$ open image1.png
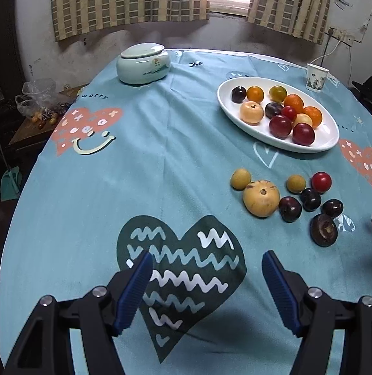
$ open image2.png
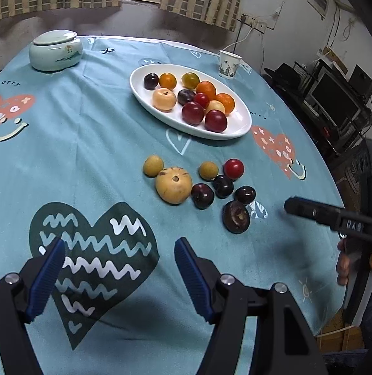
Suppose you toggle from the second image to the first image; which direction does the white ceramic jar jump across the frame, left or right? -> Right
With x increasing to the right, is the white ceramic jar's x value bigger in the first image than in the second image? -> Yes
